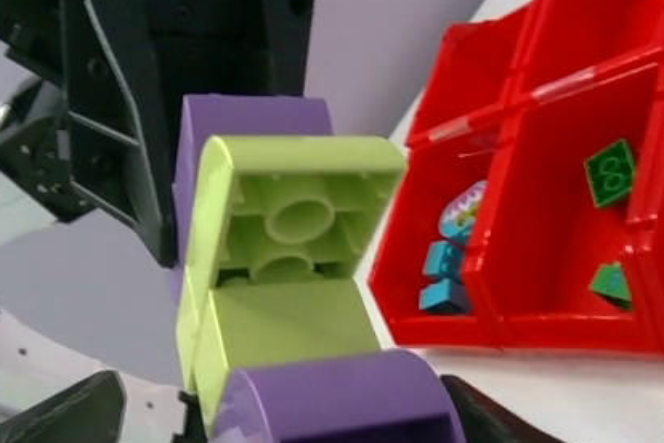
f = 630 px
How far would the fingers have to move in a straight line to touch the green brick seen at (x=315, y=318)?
The green brick seen at (x=315, y=318) is 32 millimetres away.
